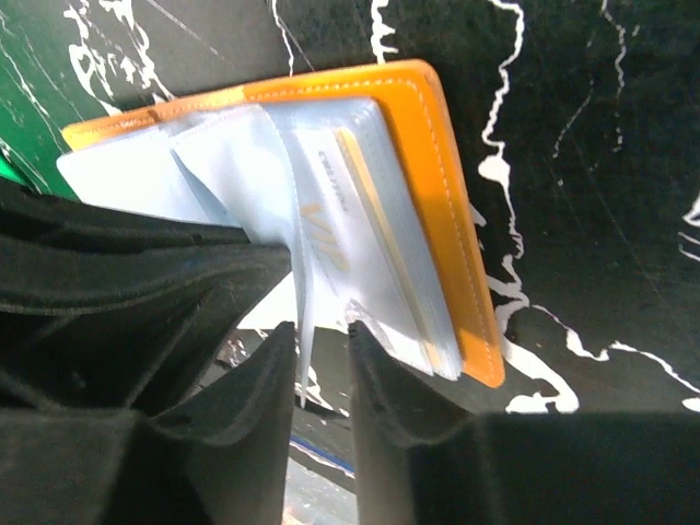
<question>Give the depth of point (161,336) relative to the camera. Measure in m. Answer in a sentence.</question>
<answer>Seen from the camera, point (161,336) lies at a depth of 0.133 metres.</answer>
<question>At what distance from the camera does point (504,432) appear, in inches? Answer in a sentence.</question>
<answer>The range from the camera to point (504,432) is 1.4 inches.</answer>
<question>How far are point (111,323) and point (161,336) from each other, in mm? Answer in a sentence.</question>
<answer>Point (161,336) lies at a distance from point (111,323) of about 18 millimetres.</answer>
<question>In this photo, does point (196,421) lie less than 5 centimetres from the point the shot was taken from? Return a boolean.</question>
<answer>false</answer>
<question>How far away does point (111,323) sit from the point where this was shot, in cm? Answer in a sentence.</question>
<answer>The z-distance from the camera to point (111,323) is 11.7 centimetres.</answer>
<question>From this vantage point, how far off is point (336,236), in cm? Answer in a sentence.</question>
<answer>Point (336,236) appears at a camera distance of 13.5 centimetres.</answer>
